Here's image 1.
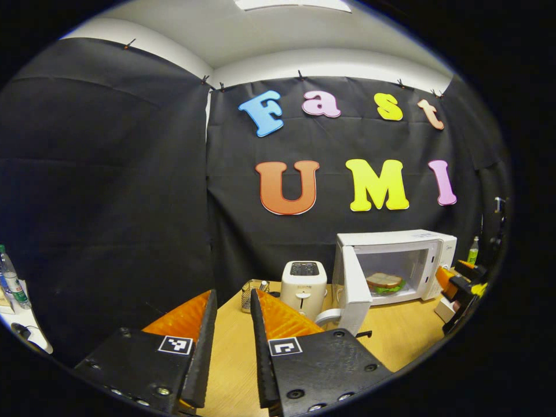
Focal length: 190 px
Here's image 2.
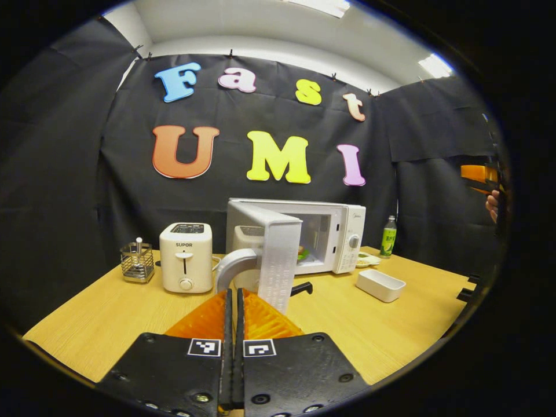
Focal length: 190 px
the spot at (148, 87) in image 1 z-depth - 53.9 cm.
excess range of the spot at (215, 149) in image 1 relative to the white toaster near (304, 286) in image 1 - 51.0 cm.
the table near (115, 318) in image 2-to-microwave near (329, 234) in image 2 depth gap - 33.9 cm.
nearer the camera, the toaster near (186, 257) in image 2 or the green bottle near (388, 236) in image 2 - The toaster.
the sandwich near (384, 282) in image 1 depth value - 43.3 cm.
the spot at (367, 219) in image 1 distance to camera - 84.5 cm.
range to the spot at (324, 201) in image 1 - 88.8 cm.
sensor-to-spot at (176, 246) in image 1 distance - 69.9 cm.
